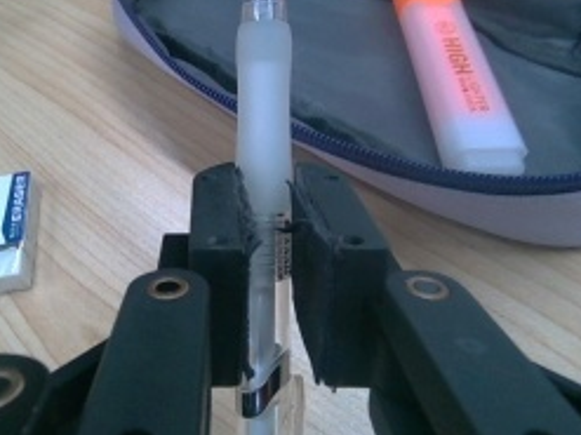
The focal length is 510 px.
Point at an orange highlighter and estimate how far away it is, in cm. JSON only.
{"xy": [450, 59], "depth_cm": 18.3}
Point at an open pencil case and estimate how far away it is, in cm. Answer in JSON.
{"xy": [572, 212], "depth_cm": 14.2}
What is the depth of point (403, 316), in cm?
6.5
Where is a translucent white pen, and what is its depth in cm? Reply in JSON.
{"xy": [264, 81], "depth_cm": 10.9}
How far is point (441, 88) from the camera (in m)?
0.18
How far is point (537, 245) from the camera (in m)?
0.17
